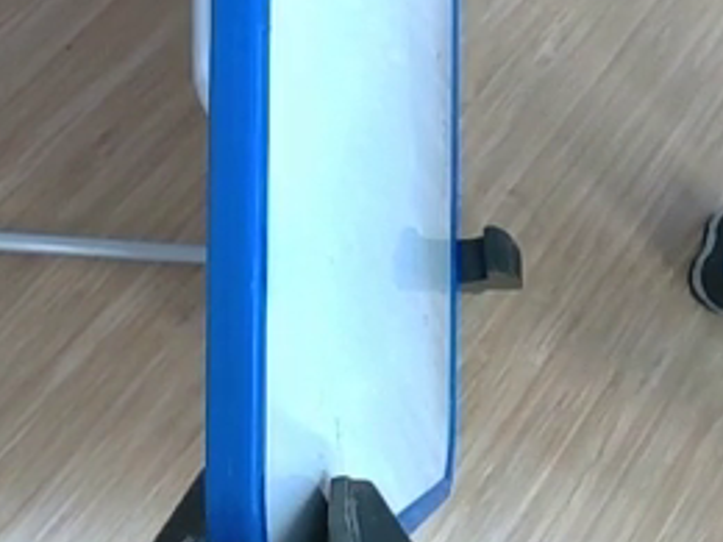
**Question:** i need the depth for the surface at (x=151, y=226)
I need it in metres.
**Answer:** roughly 0.295 m

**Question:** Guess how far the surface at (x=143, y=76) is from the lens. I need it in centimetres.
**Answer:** roughly 30.2 cm

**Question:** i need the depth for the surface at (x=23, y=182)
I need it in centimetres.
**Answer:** roughly 28.0 cm

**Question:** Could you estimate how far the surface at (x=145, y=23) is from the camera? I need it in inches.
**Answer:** roughly 12.0 in

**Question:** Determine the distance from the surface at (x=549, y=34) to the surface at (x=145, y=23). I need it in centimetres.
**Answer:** roughly 14.3 cm

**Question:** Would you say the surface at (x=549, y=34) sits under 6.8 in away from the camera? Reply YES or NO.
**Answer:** NO

